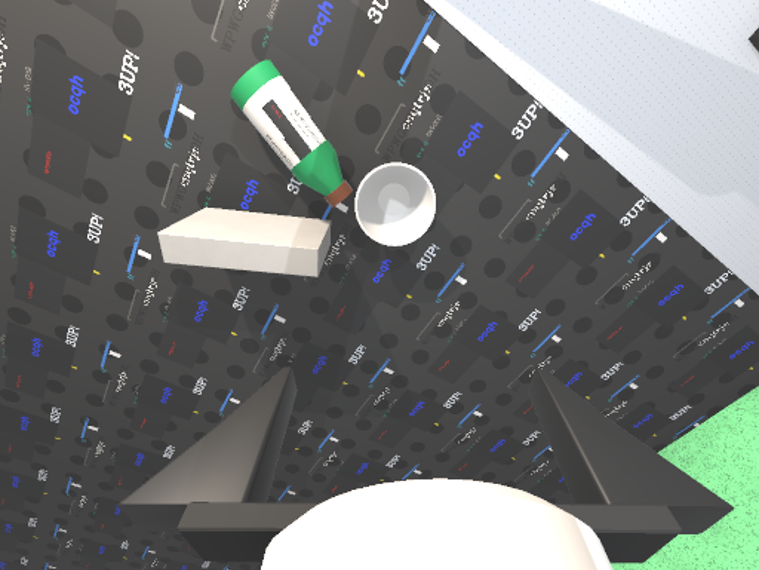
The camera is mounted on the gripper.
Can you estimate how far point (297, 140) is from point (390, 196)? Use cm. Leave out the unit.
11.7
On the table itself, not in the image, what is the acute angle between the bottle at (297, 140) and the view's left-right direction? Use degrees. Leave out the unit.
54
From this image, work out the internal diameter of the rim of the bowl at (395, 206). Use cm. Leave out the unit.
8.2
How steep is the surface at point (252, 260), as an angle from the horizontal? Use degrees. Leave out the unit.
0
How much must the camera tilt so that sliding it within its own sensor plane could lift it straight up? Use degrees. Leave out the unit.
65
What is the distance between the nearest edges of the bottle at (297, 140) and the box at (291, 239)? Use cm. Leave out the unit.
2.2
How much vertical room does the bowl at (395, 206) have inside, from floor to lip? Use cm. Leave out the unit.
3.6
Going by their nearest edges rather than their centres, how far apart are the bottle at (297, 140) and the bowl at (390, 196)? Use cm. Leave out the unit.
0.8
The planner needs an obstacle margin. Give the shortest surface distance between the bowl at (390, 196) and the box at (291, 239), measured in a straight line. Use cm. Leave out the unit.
3.6
